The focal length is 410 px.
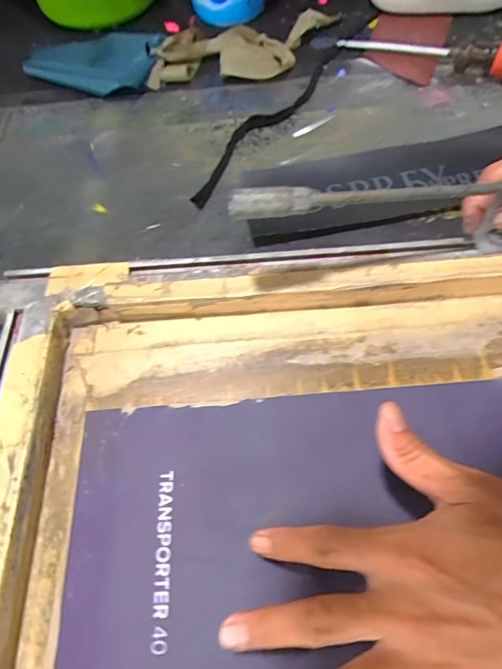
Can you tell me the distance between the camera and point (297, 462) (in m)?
0.281

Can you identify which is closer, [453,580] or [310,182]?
[453,580]

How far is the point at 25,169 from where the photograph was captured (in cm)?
42.1

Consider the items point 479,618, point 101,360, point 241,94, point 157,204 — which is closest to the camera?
point 479,618

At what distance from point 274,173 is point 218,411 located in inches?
9.46

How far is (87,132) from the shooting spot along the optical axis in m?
0.443

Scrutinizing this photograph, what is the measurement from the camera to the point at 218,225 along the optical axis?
15.01 inches

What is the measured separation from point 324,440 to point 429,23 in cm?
52.2

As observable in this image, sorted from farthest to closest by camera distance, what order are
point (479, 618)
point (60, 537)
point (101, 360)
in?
1. point (101, 360)
2. point (60, 537)
3. point (479, 618)

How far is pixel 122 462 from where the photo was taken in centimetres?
28.5

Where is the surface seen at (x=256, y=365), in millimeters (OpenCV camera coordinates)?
(4, 23, 314)

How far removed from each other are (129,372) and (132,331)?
0.116 feet

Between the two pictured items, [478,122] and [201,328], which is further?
[478,122]

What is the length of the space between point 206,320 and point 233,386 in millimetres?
62

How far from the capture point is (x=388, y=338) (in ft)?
1.041

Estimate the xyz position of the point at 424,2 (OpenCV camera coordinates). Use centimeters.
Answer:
(20.3, -38.7, 48.0)

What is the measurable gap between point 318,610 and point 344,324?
0.634ft

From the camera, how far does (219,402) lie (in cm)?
30.1

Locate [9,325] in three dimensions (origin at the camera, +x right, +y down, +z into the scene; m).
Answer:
(-0.184, -0.007, 0.313)

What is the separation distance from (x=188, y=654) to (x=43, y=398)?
182mm

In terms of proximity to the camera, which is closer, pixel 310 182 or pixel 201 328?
pixel 201 328

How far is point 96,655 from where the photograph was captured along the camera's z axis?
0.767 feet

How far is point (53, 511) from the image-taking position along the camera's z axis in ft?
0.890
